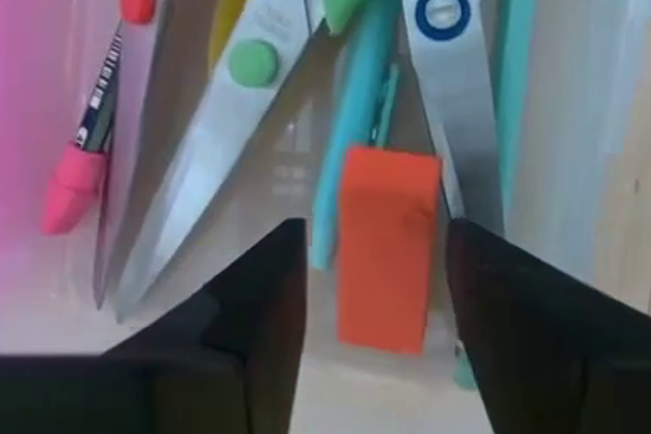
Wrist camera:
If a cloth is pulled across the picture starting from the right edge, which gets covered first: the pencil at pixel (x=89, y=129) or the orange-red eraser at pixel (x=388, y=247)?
the orange-red eraser
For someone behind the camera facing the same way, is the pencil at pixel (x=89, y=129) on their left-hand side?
yes
